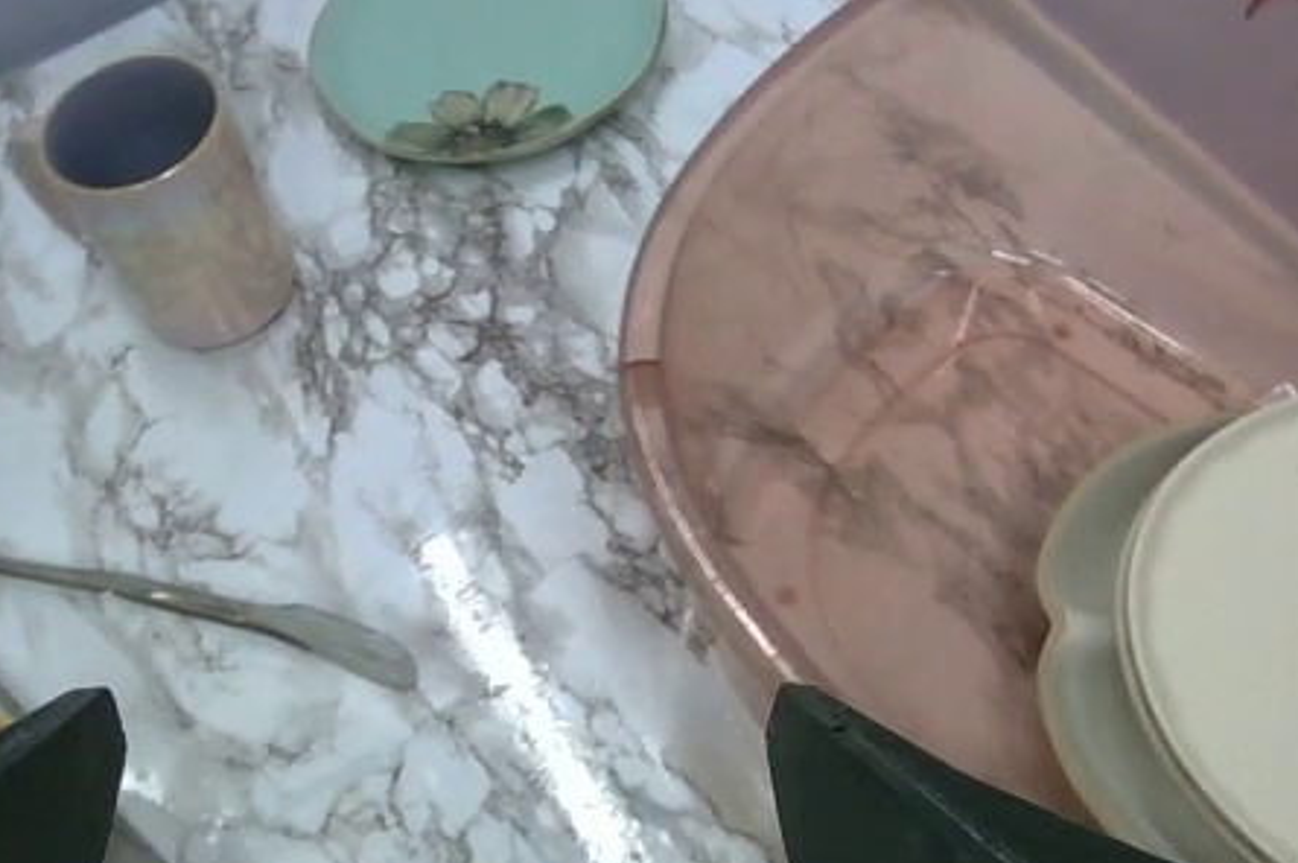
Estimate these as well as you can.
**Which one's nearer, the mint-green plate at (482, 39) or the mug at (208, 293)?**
Between the mug at (208, 293) and the mint-green plate at (482, 39), the nearer to the camera turns out to be the mug.

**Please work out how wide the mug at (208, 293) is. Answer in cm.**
To fit around the mug at (208, 293), the fingers should spread 8.0 cm.

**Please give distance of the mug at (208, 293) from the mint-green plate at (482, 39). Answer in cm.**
The mug at (208, 293) and the mint-green plate at (482, 39) sit about 23.6 cm from each other.

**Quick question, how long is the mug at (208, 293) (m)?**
Physically, the mug at (208, 293) is about 0.136 m in length.

